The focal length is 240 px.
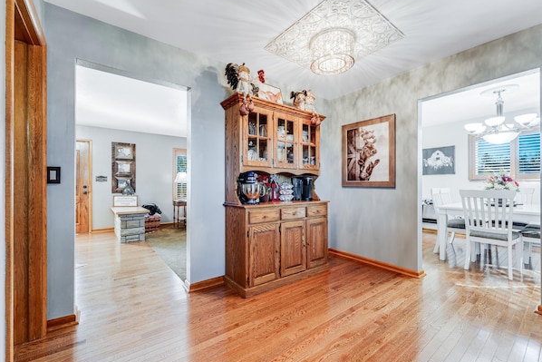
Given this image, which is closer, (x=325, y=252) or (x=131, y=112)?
(x=325, y=252)

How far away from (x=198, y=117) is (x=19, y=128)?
1416mm

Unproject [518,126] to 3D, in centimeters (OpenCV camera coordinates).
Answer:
(461, -101, 462)

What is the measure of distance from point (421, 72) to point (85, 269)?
4992 mm

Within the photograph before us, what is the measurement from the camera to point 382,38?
7.74 ft

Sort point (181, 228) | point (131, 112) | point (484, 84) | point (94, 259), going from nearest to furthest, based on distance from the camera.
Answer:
point (484, 84), point (94, 259), point (131, 112), point (181, 228)

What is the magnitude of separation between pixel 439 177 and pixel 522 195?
169cm

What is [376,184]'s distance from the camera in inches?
135

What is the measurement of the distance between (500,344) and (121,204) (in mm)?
6747

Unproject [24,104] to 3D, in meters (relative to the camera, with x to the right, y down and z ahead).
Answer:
(-1.79, -0.55, 1.73)

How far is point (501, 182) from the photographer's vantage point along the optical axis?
3647 millimetres

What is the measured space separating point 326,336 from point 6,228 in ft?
6.61

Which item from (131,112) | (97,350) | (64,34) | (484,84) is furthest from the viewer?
(131,112)

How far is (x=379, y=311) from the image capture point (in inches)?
87.2

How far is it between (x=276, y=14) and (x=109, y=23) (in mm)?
1490

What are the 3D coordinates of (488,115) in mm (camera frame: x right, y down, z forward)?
(4418, -1325, 5045)

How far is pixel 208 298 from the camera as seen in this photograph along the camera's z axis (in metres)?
2.46

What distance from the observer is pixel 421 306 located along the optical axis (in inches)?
91.1

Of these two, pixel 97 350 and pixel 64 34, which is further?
pixel 64 34

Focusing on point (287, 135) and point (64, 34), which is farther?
point (287, 135)

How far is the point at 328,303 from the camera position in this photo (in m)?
2.36

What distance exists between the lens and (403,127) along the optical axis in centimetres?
316

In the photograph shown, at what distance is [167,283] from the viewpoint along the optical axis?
2.79 metres
